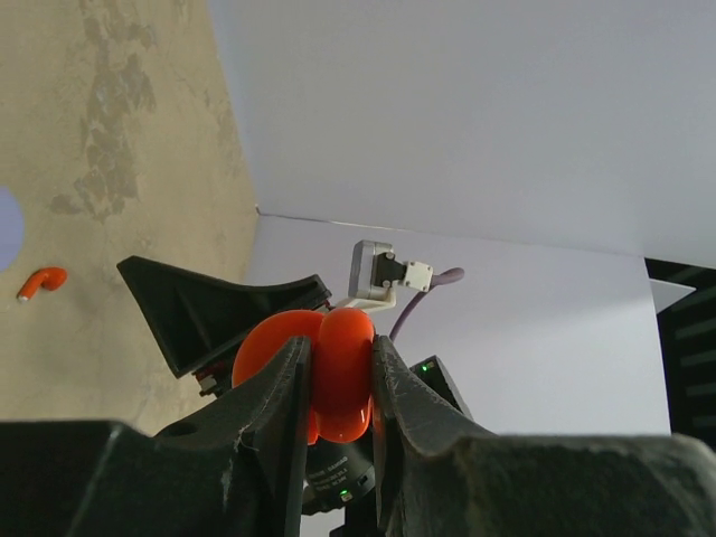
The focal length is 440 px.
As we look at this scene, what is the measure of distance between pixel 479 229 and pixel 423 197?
0.586 feet

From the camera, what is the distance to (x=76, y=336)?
12.50 inches

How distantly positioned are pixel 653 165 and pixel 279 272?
73.0cm

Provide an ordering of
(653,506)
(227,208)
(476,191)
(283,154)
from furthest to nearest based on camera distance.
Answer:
1. (476,191)
2. (283,154)
3. (227,208)
4. (653,506)

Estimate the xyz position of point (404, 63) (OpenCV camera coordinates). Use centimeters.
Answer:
(5.6, -28.6, 59.2)

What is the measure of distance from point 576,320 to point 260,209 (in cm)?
74.6

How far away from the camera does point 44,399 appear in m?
0.289

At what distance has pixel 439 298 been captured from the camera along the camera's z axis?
946 mm

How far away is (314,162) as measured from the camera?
31.50 inches

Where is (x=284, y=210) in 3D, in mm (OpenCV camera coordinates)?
(-174, -135, 959)

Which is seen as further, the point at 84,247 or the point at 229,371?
the point at 84,247

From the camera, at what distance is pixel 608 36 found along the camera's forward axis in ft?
1.759

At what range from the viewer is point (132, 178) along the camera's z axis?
1.233 ft

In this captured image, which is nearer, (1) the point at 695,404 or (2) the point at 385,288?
(2) the point at 385,288

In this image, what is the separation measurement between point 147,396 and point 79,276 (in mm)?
191

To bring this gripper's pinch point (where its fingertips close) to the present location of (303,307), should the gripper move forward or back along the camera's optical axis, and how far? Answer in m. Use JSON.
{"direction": "forward", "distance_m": 0.117}

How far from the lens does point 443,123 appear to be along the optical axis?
0.691 meters

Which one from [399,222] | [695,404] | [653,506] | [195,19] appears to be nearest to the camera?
[653,506]

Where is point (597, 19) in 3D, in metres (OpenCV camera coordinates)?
(0.282, -0.304, 0.518)

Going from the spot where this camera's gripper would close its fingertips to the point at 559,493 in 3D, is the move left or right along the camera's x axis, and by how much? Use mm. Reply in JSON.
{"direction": "right", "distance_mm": 22}

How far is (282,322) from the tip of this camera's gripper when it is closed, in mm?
30

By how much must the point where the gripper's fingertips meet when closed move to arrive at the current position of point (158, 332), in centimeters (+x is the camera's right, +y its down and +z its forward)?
(-11.4, 1.1, 10.8)

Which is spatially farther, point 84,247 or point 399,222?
point 399,222

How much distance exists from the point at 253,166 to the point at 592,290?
794 millimetres

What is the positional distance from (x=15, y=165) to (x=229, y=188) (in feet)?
1.485

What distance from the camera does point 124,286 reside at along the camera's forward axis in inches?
15.08

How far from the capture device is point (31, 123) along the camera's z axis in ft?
0.826
